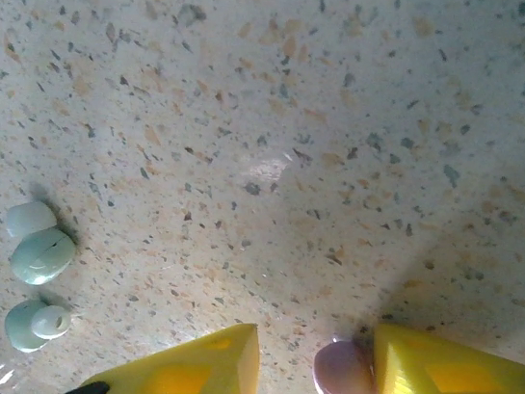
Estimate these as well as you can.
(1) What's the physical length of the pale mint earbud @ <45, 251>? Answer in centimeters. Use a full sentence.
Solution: The true length of the pale mint earbud @ <45, 251>, not its pixel size, is 1.9cm.
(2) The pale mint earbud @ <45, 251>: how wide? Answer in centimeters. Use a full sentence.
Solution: In reality, the pale mint earbud @ <45, 251> is 1.4cm wide.
